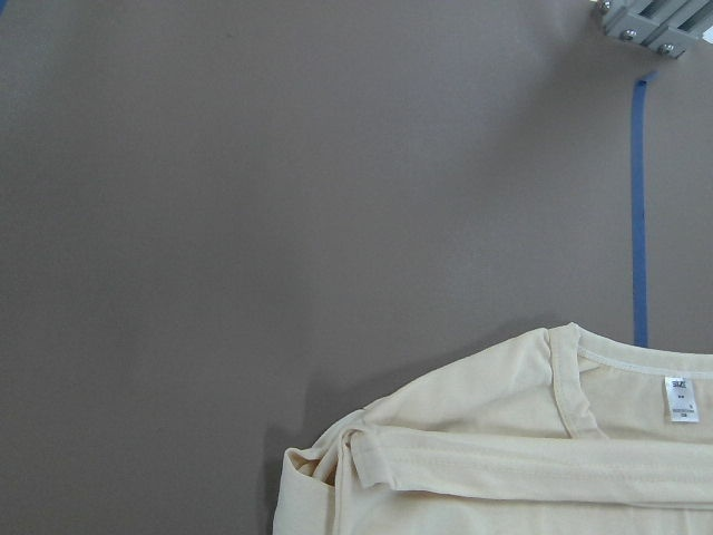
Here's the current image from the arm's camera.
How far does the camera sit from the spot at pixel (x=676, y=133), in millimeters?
369 millimeters

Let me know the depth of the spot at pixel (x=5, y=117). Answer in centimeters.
25.9 centimeters

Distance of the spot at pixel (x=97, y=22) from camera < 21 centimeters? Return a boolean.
false

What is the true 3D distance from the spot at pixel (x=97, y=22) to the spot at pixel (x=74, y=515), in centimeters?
25.1 centimeters

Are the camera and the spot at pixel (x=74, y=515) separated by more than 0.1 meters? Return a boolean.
true

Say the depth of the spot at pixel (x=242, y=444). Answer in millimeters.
246 millimeters

